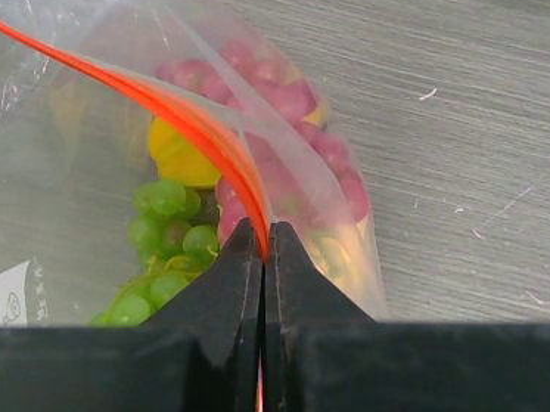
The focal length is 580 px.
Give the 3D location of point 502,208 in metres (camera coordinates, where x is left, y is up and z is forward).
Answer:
(-0.135, -0.001, 0.346)

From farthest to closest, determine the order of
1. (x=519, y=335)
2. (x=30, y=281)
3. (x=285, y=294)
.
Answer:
(x=30, y=281), (x=285, y=294), (x=519, y=335)

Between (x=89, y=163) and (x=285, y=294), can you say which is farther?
(x=89, y=163)

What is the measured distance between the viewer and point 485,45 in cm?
35.6

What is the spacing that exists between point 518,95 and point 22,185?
307 millimetres

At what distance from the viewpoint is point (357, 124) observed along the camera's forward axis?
1.150 ft

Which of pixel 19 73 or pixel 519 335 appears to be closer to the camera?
pixel 519 335

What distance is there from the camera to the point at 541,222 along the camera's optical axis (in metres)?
0.346

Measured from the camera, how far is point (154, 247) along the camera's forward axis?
296 millimetres

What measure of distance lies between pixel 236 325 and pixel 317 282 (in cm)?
2.3

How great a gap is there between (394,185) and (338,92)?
2.60 inches

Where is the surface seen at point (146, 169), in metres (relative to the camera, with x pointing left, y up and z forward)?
(0.077, 0.022, 0.347)

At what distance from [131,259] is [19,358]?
31.7 cm

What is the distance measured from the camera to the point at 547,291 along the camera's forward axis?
0.342m

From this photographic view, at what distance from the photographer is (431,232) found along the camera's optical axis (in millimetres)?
345

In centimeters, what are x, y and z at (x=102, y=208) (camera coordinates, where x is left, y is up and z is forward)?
(10.3, -0.1, 34.5)

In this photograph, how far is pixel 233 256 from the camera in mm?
116

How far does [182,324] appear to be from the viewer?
3.32 inches

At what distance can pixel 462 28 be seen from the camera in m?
0.356

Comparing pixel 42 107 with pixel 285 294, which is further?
pixel 42 107

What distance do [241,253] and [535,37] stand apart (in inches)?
12.38

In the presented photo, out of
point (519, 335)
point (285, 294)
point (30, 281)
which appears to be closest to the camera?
point (519, 335)
